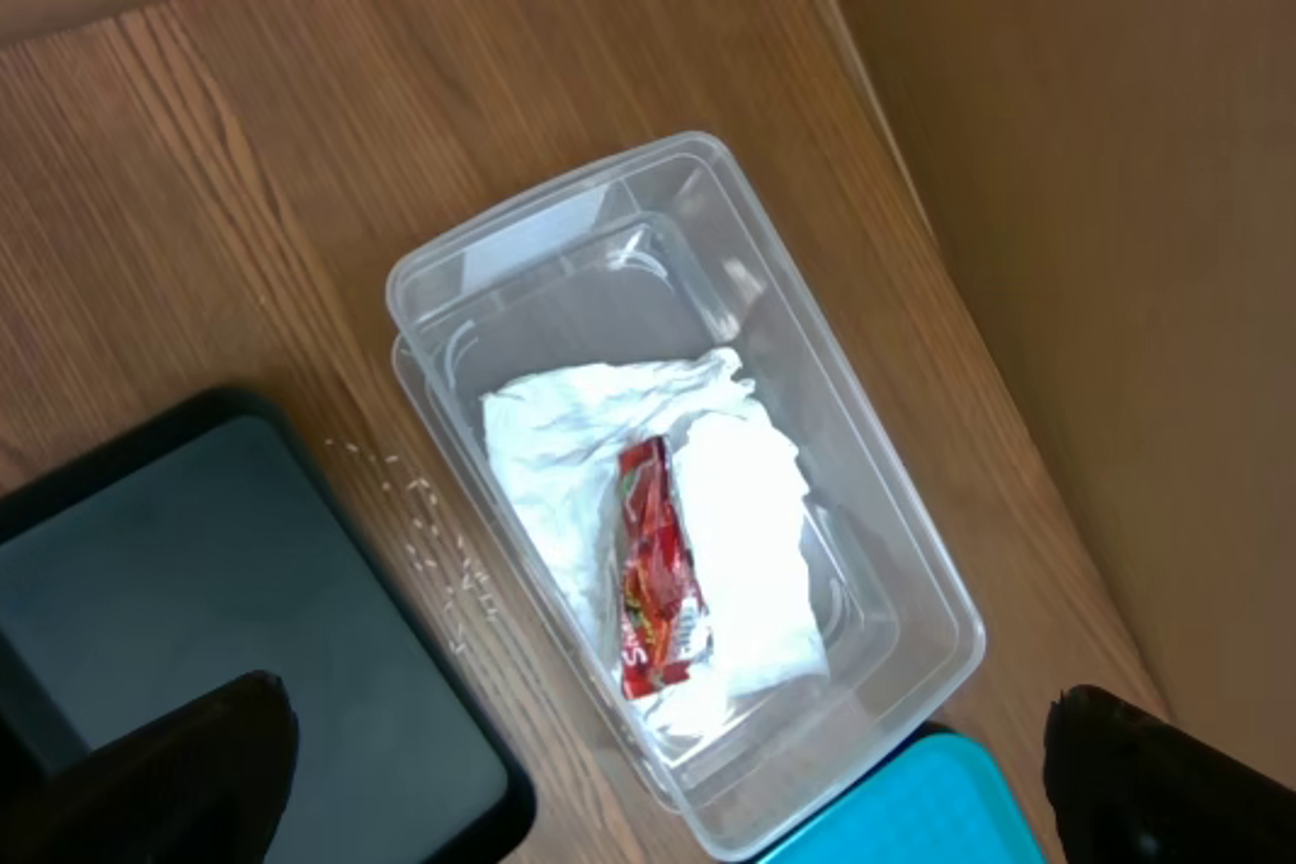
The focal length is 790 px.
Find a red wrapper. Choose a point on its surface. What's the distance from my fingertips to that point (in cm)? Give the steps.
Where the fingertips would meet: at (668, 719), depth ≈ 9.5 cm
Red wrapper: at (663, 617), depth ≈ 41.2 cm
Forward = object depth - fingertip depth = 41.2 - 9.5 = 31.7 cm
Right of the fingertips ≈ -0.6 cm
Down from the fingertips ≈ 5.9 cm
Total distance = √(forward² + right² + down²) = √(31.7² + (-0.6)² + 5.9²) = 32.2 cm
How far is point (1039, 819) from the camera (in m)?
0.54
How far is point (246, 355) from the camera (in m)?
0.41
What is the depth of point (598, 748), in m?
0.45
